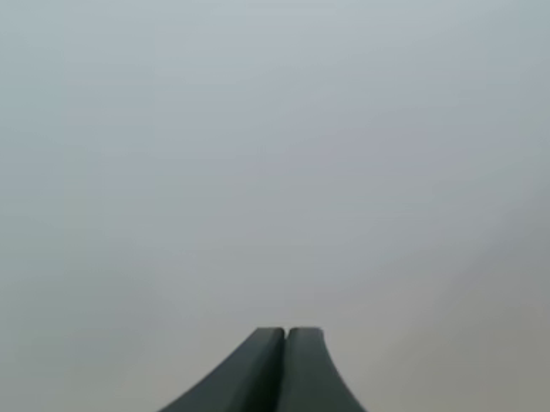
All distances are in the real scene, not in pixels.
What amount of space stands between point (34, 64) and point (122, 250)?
0.17 m

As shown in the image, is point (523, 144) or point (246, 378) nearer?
point (246, 378)

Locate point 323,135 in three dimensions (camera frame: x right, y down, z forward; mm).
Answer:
(43, -62, 487)

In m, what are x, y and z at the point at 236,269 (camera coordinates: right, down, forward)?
(-0.034, 0.058, 0.511)

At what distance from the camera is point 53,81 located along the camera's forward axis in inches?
19.39

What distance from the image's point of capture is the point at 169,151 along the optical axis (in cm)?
49.7

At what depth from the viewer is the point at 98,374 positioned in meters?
0.54

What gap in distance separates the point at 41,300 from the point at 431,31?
421mm

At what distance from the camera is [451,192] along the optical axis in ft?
1.60

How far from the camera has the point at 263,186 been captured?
1.632 ft

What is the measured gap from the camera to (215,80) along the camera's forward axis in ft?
1.59

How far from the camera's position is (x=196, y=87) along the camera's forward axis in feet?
1.59

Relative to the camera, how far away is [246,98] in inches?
19.13

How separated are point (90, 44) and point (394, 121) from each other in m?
0.27

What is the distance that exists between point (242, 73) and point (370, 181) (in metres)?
0.14

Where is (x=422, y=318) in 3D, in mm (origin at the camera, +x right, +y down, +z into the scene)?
(140, 107, 509)

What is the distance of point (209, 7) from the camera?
474 mm

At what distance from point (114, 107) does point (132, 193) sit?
7.6cm

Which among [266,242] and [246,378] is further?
[266,242]

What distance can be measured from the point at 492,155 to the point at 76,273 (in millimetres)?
390
